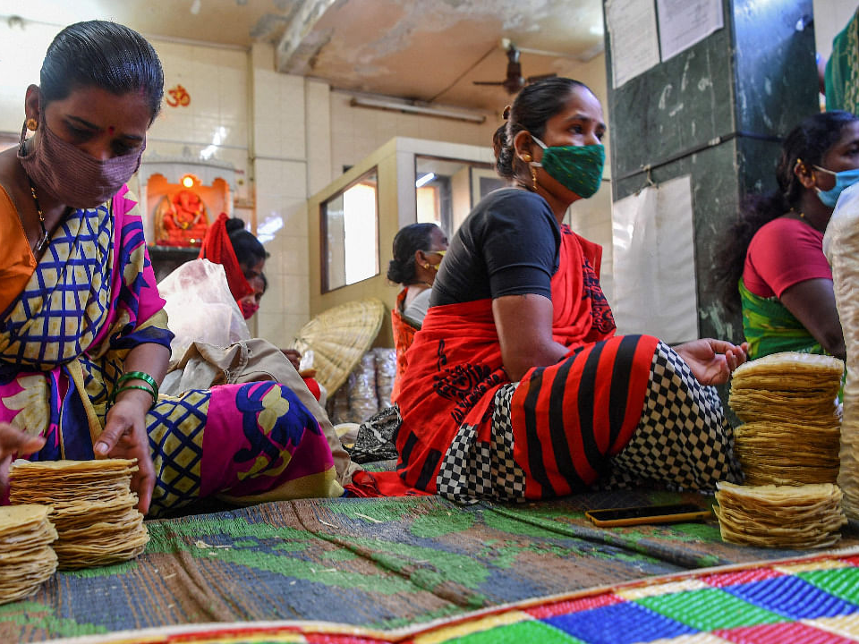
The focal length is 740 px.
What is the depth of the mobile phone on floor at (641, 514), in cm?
155.6
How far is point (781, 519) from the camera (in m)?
1.299
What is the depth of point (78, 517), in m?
1.235
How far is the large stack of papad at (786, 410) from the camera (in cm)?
165.4
